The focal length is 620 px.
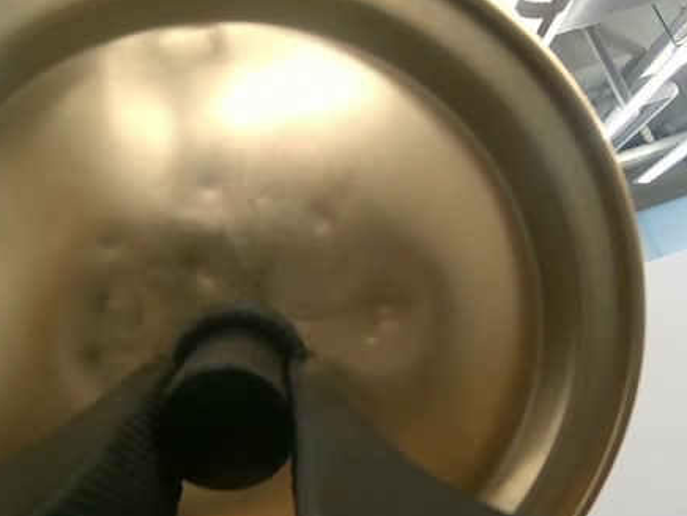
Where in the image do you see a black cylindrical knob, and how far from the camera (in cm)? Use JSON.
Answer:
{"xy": [227, 423], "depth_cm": 11.0}

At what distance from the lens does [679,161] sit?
15.684ft

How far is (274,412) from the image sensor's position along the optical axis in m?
0.110

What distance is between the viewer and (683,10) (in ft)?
10.668

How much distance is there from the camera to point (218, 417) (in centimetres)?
11.0

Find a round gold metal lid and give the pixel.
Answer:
(221, 155)

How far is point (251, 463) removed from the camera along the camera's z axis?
0.370 ft

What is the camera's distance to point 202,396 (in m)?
0.109

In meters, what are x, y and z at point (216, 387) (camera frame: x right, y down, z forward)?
(-0.023, 0.023, 0.109)

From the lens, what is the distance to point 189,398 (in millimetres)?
109

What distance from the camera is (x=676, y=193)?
5.066 meters
